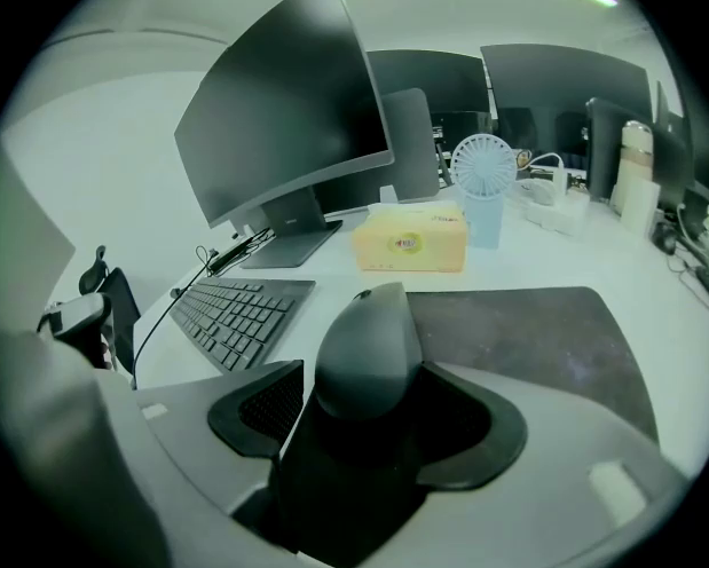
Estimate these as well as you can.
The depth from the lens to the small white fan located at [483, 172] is 5 inches.
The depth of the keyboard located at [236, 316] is 8 inches.
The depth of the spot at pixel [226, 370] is 5 inches.
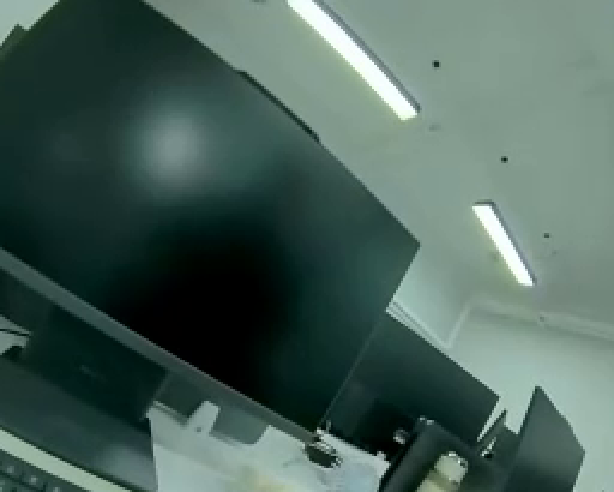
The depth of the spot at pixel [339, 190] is 18 inches.
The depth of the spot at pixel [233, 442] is 23 inches.
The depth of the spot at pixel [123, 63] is 13 inches.
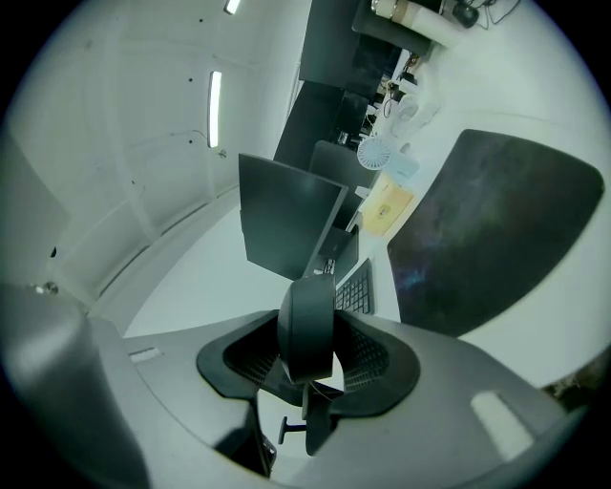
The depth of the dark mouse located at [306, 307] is 3 inches.
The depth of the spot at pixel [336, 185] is 13 inches.
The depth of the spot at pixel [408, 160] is 9 inches.
